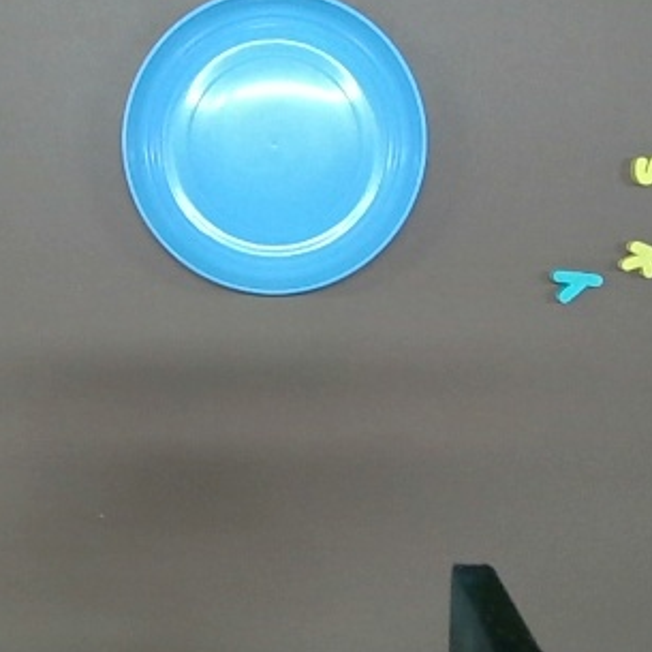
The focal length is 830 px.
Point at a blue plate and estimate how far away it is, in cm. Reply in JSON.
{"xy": [276, 116], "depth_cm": 55.2}
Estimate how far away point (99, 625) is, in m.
0.60
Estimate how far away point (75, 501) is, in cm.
58.9
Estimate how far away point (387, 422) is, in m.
0.59
